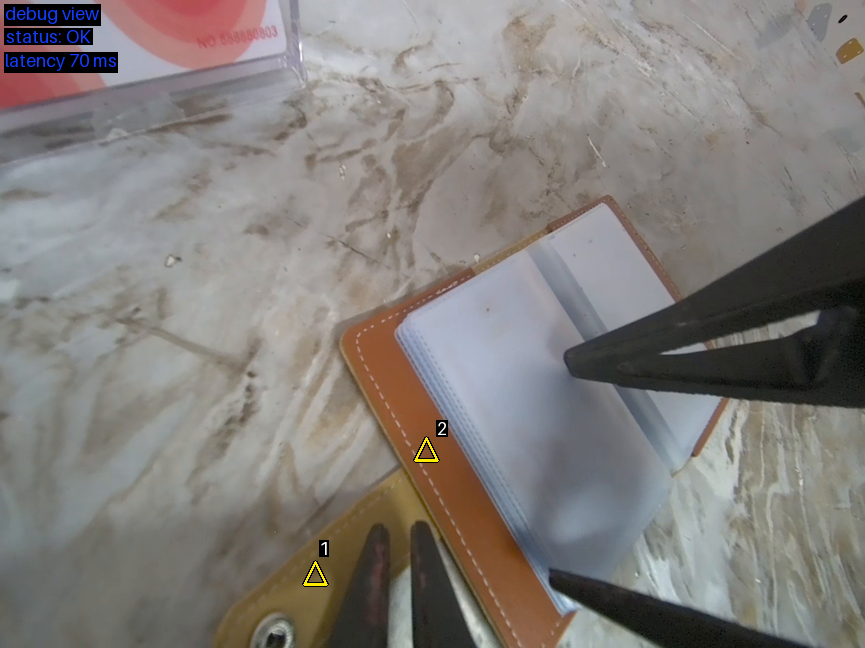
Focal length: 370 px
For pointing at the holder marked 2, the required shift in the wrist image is up.
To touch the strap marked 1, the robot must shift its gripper 21 mm left, 3 mm down and 3 mm back.
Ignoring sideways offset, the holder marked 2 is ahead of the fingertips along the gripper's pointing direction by 22 mm.
